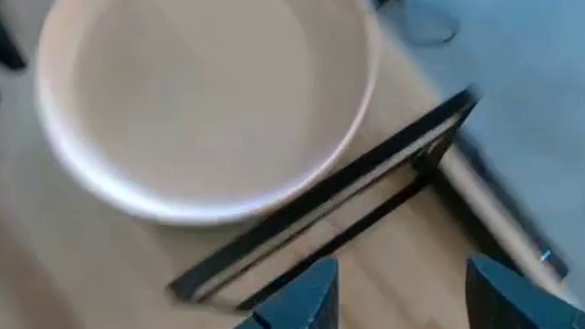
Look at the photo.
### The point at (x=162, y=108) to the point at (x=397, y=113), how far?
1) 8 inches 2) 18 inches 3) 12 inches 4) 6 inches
4

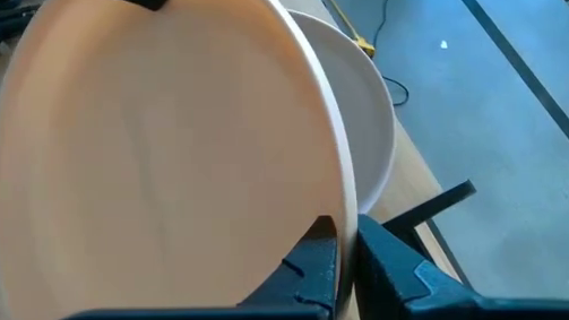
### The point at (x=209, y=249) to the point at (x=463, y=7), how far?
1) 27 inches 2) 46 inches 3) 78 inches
3

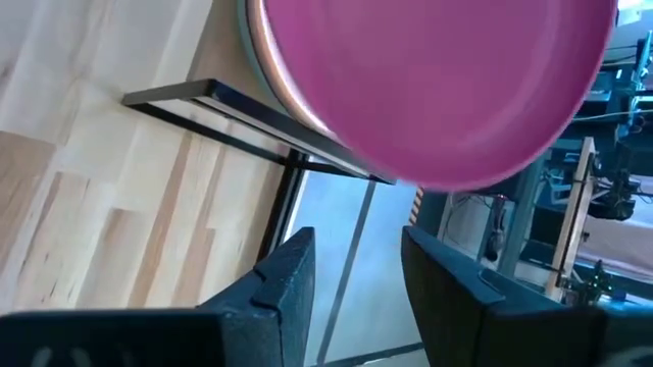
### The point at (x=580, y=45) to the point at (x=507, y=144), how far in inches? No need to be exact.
3 inches.

